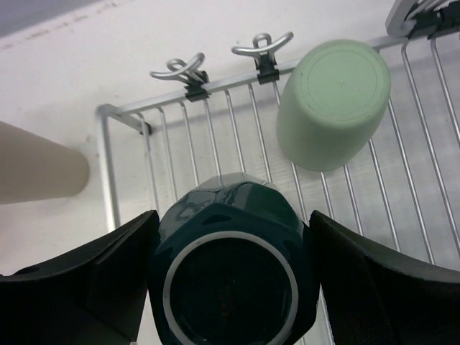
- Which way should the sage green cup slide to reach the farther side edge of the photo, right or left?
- left
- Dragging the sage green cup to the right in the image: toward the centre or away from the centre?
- away from the centre
